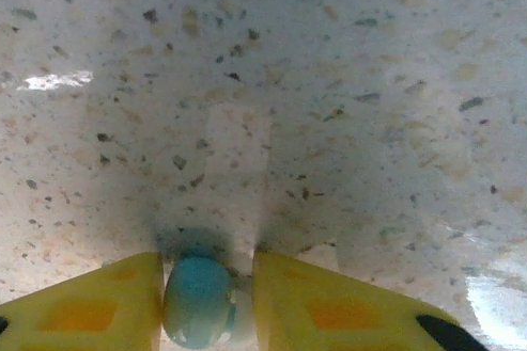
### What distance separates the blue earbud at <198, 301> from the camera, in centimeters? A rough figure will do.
8 centimeters

